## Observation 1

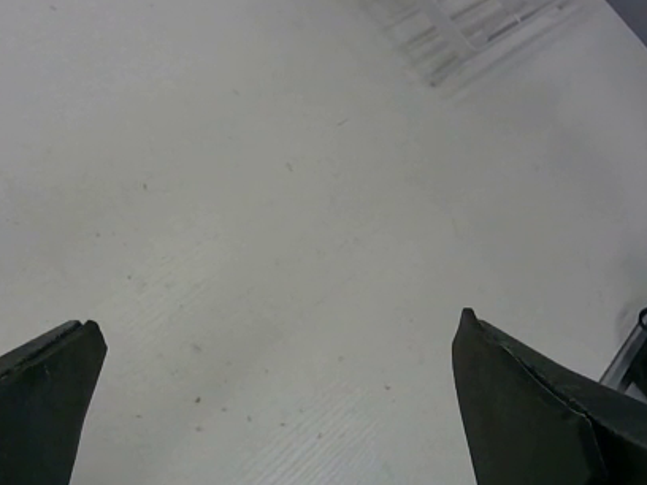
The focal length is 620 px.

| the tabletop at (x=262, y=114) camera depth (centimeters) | 43.6 |
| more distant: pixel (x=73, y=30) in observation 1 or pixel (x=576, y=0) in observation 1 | pixel (x=576, y=0) in observation 1 |
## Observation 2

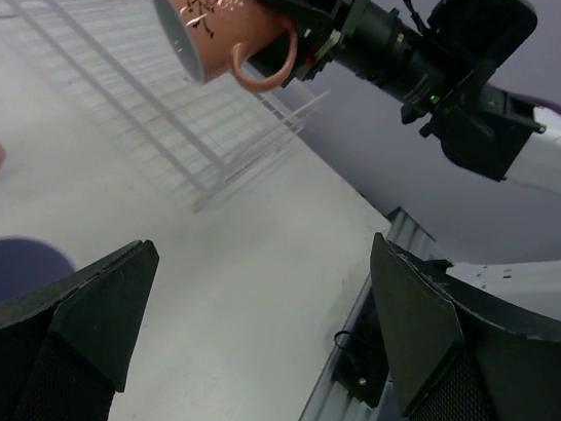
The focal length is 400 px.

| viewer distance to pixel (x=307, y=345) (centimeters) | 52.2 |
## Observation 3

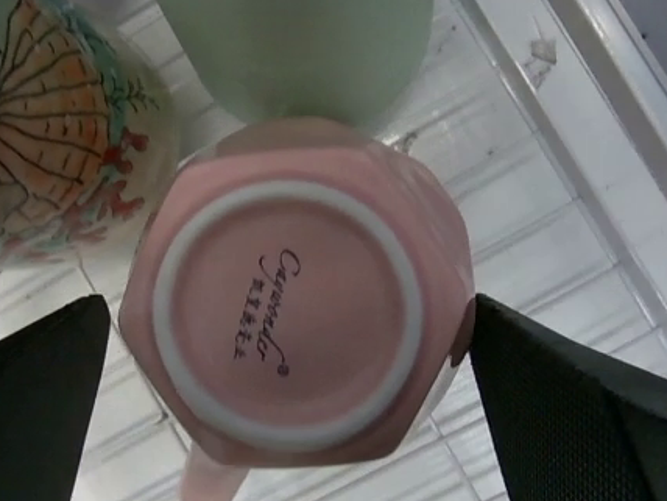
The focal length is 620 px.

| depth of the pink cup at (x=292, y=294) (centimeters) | 11.0 |
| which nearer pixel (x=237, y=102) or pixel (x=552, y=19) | pixel (x=237, y=102) |
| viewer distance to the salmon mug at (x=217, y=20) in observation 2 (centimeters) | 28.2 |
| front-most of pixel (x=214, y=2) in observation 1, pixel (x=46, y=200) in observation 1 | pixel (x=46, y=200) in observation 1 |
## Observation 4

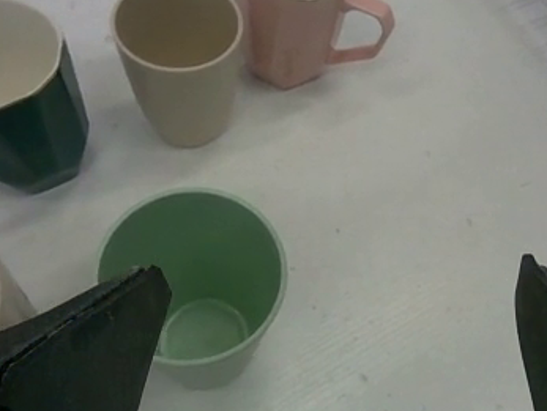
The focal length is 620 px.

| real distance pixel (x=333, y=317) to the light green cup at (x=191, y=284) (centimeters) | 9.8 |
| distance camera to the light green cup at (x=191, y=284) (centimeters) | 38.5 |
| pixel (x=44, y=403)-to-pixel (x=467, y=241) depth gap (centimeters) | 33.8 |
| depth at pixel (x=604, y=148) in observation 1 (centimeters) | 58.3 |
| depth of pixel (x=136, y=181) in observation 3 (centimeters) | 18.6 |
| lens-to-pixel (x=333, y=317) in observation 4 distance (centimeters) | 41.3 |
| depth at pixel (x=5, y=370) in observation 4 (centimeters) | 9.5 |
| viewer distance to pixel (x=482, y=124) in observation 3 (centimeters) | 26.2 |
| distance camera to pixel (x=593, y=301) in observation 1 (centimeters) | 50.1 |
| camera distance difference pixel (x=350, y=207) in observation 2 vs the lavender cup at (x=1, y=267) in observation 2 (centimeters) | 42.6 |
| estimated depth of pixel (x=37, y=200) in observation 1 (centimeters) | 34.8 |
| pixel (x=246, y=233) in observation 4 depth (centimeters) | 32.4 |
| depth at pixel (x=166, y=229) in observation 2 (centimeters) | 50.4 |
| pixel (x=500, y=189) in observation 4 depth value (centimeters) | 46.3 |
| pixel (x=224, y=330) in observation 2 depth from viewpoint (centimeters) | 47.3 |
